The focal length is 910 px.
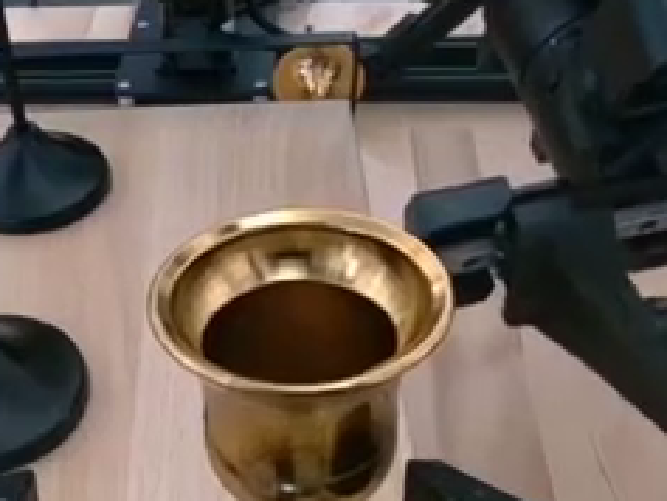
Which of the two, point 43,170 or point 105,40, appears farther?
point 105,40

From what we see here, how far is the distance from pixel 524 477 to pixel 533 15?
0.23 meters

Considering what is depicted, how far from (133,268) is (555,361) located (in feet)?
0.92

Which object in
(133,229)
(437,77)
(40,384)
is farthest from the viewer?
(437,77)

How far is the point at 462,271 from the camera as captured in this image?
33.5cm

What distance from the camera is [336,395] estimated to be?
99mm

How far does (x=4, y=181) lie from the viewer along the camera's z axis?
377 mm

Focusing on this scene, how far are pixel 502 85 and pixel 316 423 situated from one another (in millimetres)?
688

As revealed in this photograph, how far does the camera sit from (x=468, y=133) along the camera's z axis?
0.73 metres

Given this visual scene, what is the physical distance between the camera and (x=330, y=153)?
1.391 ft

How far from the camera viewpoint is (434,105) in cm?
75.9

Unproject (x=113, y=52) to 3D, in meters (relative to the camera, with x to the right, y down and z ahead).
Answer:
(-0.187, -0.169, 0.774)

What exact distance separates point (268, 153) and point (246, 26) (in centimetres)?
39.3

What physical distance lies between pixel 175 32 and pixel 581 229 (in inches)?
19.79

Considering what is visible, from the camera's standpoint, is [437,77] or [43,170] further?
[437,77]

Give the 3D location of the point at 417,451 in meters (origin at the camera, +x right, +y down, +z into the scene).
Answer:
(0.042, 0.105, 0.482)

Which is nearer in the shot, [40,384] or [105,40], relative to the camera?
[40,384]

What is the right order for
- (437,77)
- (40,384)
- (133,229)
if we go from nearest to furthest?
(40,384), (133,229), (437,77)

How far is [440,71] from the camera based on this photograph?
77.0cm

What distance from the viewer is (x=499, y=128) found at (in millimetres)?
735

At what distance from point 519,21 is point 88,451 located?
0.745 feet

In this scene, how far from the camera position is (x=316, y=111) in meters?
0.45

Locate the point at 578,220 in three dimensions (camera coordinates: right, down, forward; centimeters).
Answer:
(7.7, -0.9, 32.2)
